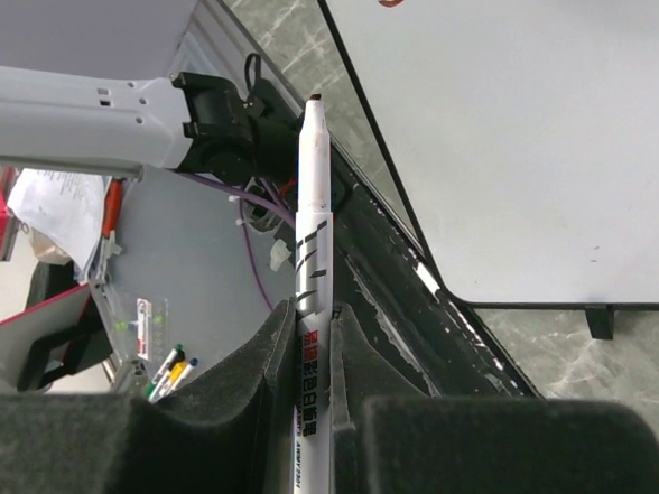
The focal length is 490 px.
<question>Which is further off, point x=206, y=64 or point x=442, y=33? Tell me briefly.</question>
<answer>Point x=206, y=64 is further away.</answer>
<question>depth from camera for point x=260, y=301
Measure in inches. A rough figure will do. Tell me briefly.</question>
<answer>Point x=260, y=301 sits about 23 inches away.</answer>
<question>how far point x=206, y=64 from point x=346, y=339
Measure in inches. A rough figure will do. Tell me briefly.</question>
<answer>About 25 inches apart.</answer>
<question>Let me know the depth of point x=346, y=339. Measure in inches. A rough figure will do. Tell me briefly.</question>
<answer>Approximately 4 inches.</answer>
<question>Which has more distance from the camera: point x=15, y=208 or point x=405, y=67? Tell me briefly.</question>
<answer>Point x=15, y=208 is farther.</answer>
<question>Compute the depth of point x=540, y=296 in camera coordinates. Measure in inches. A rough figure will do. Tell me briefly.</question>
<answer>The depth is 13 inches.</answer>
